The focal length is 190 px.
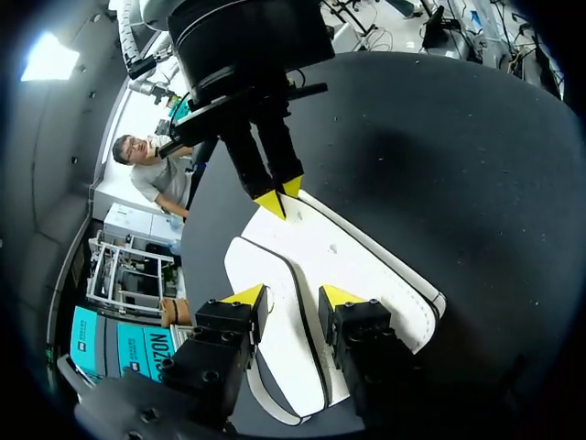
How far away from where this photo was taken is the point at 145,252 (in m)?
2.95

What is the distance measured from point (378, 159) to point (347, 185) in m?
0.04

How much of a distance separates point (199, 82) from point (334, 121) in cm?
17.0

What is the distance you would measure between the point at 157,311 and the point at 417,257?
9.869 ft

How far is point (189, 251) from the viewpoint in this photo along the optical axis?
53.9 centimetres

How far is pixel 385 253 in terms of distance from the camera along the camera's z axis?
137 mm

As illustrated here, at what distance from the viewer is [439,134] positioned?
0.383 ft

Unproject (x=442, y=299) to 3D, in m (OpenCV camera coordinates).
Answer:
(0.102, 0.055, 0.094)

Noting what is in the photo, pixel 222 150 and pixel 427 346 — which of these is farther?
pixel 222 150

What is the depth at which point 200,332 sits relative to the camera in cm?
6.7

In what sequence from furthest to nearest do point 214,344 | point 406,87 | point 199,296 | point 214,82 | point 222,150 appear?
point 222,150 → point 199,296 → point 406,87 → point 214,82 → point 214,344

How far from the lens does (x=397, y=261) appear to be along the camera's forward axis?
0.13 meters

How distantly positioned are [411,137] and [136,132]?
5337 mm

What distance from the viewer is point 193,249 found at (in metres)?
0.51

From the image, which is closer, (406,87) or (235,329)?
(235,329)

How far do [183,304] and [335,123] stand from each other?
1106 millimetres

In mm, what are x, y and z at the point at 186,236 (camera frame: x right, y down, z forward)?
(-379, 66, 616)

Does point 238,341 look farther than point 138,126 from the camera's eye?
No

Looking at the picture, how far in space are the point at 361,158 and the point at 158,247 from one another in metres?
4.34

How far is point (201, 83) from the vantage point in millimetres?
85

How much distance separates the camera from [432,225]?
0.11m

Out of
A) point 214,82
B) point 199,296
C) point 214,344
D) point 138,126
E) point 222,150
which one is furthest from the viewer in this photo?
point 138,126

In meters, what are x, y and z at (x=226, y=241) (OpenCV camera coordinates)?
(-0.123, 0.043, 0.344)
